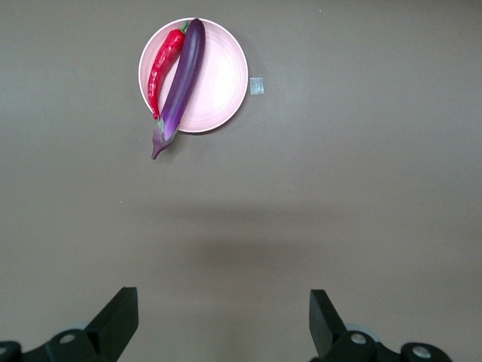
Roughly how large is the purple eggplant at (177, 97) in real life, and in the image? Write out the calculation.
Physical size ≈ 23.5 cm
Edge pixels: (160, 152), (202, 22)
Size in the image = √((202 − 160)² + (152 − 22)²) = 137 px
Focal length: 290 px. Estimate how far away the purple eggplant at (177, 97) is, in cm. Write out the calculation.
Distance from the camera = focal length × physical size / size in the image = 290 × 23.5 / 137 = 49.7 cm
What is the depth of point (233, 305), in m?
0.608
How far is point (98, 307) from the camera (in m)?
0.621
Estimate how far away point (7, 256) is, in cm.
61.3
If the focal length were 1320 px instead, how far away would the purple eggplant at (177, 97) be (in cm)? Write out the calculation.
Distance from the camera = focal length × physical size / size in the image = 1320 × 23.5 / 137 = 226.4 cm
